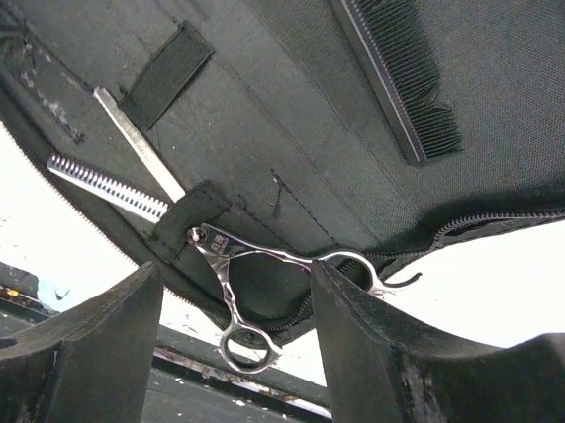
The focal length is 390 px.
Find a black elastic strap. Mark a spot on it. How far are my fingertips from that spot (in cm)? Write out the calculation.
Where the fingertips would meet: at (235, 269), depth ≈ 14.9 cm
Black elastic strap: at (179, 60), depth ≈ 15.5 cm
Forward = object depth − fingertip depth = 15.5 − 14.9 = 0.6 cm
Right of the fingertips ≈ -2.3 cm
Down from the fingertips ≈ -8.3 cm
Straight-line distance = √(forward² + right² + down²) = √(0.6² + (-2.3)² + (-8.3)²) = 8.6 cm
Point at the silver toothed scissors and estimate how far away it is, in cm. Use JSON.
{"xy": [216, 245], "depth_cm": 17.6}
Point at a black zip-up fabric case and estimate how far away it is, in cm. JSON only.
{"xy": [235, 73], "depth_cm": 15.5}
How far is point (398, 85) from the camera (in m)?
0.142
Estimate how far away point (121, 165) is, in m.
0.173
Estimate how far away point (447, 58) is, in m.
0.139
